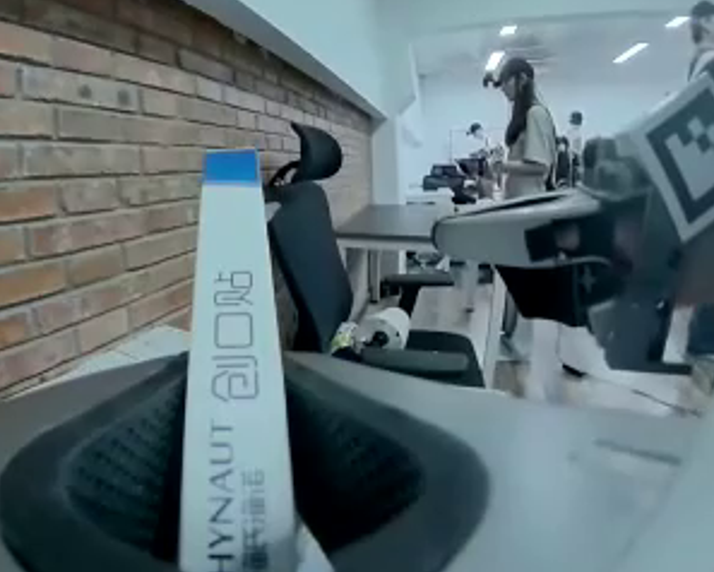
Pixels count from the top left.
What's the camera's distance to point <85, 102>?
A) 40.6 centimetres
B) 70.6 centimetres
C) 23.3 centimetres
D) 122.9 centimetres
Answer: A)
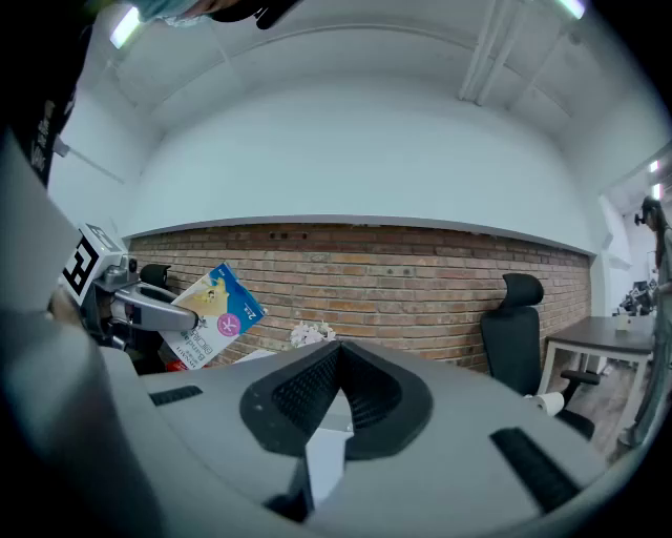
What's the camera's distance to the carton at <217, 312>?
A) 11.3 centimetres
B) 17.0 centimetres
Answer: B)
